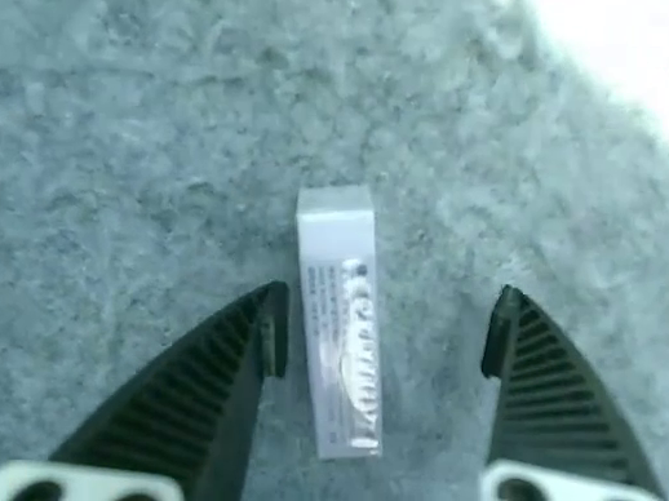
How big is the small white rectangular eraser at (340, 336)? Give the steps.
Physical size ≈ 6.3 cm
Edges: (334, 187), (346, 458)
Size in the image = sqrt((346 - 334)^2 + (458 - 187)^2) = 271 px
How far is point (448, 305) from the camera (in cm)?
13.4
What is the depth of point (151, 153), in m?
0.12
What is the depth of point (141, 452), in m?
0.08
